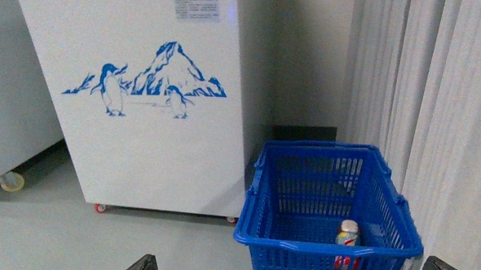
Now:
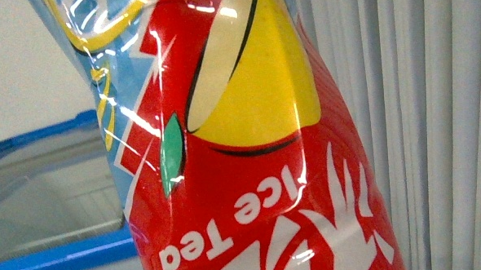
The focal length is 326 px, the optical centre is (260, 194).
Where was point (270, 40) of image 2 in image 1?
out of view
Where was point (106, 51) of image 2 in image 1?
out of view
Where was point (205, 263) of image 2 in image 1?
moved
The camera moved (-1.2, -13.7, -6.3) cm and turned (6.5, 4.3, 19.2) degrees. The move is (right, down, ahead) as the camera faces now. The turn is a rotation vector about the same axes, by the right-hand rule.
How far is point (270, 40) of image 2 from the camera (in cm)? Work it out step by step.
Match in image 1: out of view, so can't triangulate
Estimated depth ~ 6.0 cm
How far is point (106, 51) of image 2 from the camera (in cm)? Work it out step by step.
Match in image 1: out of view, so can't triangulate
Estimated depth ~ 6.4 cm
